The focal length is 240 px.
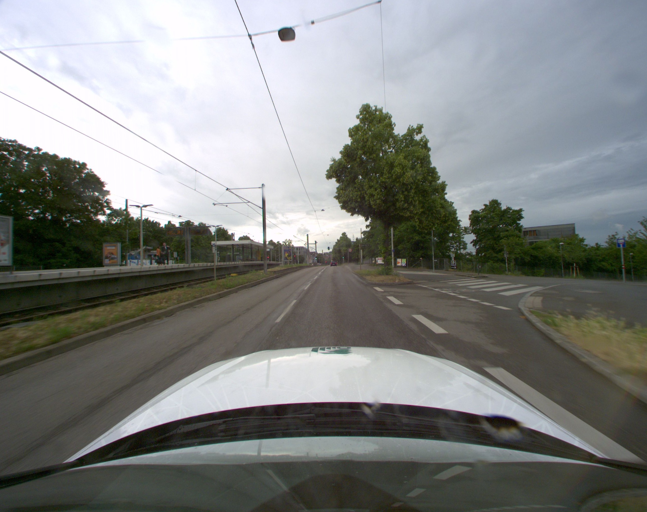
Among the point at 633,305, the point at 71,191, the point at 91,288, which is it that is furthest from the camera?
the point at 71,191

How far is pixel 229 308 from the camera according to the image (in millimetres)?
7667

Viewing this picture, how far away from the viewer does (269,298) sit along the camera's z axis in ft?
30.3

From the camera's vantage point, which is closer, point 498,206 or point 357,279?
point 357,279

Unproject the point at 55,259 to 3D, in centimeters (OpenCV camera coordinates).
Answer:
(-3259, 57, 2895)

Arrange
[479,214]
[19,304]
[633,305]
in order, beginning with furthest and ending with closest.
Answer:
[479,214], [19,304], [633,305]

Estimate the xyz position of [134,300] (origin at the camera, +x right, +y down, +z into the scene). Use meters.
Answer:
(-6.14, 1.43, 7.69)

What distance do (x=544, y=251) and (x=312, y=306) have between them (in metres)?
45.1

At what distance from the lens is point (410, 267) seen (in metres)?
33.9

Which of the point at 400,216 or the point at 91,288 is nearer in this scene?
the point at 91,288

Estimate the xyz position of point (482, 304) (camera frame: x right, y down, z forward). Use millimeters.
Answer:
(4723, 1502, 7391)

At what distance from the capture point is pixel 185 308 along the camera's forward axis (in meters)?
7.56

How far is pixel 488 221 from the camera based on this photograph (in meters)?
40.3

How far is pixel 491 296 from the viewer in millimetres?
8991

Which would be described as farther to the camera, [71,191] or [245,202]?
[71,191]

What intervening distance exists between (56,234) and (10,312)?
33.5 meters

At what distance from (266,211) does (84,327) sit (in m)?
15.9

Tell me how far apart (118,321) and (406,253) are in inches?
1337

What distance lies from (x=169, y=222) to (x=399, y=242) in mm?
75712

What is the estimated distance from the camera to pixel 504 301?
791 cm

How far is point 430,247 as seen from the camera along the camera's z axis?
3394cm

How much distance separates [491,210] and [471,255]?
8.31 metres

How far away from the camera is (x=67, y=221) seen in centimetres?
3125
